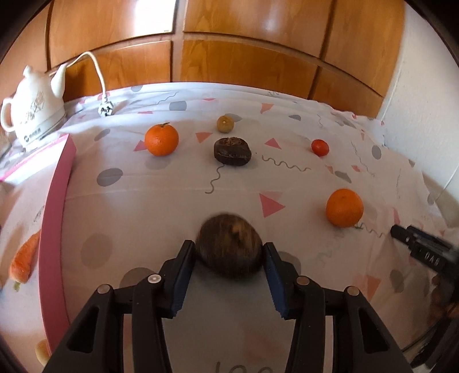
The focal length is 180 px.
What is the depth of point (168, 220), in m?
0.135
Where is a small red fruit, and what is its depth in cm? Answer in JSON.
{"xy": [320, 147], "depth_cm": 24.1}
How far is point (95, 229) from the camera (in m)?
0.115
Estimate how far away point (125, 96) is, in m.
0.312
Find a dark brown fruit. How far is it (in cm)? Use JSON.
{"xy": [229, 248], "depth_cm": 9.9}
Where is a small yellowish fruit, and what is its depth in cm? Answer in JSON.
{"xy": [225, 124], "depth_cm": 23.5}
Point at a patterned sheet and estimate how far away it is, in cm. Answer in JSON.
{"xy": [161, 206], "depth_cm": 14.3}
